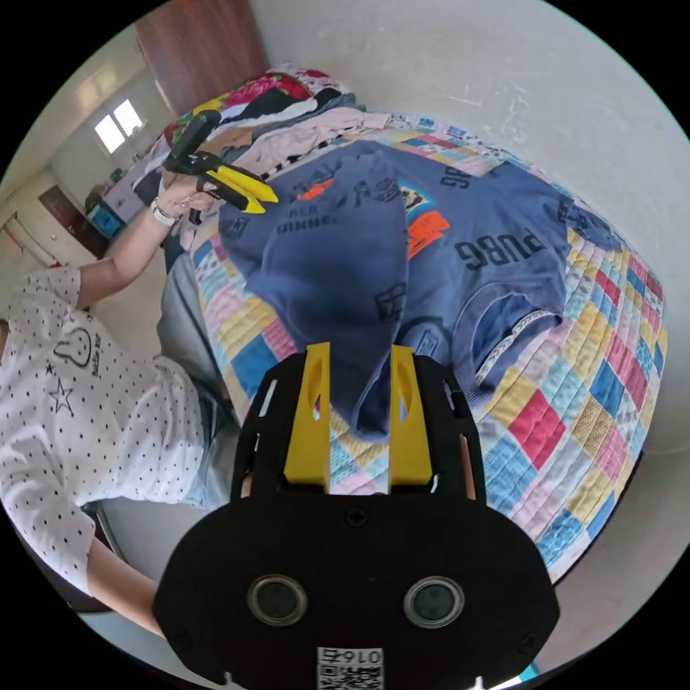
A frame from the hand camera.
> Find a blue sweatshirt and give the pixel. Answer in JSON.
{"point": [480, 257]}
> The surface at x=431, y=475 to the surface at x=248, y=218, how far (mm)? Answer in JSON.
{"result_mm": 519}
> Say the depth of the surface at x=169, y=365. Report lengths in mm. Answer in JSON.
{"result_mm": 429}
